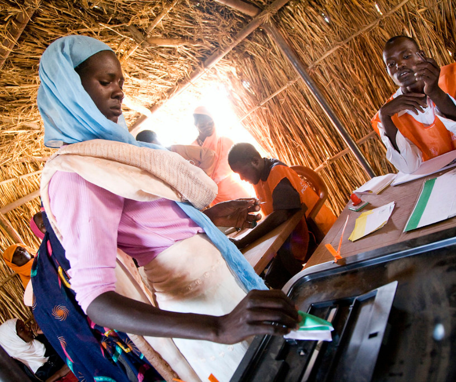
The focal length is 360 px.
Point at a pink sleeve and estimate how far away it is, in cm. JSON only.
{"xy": [87, 232], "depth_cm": 67.6}
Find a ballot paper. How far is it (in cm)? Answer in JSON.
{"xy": [311, 328], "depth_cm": 57.8}
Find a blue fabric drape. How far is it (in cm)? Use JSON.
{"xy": [93, 124], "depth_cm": 81.3}
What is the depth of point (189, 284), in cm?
81.7
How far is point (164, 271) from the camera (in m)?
0.826
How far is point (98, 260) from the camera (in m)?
0.675
